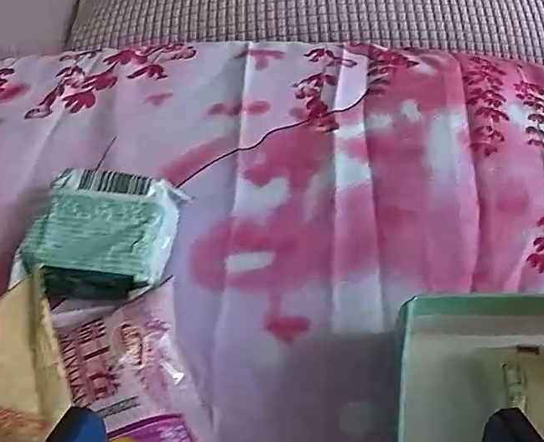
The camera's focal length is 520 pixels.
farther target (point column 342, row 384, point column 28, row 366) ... point column 342, row 384
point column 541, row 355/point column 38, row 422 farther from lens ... point column 541, row 355
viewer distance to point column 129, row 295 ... 19.7 centimetres
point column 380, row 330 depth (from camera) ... 19.8 centimetres
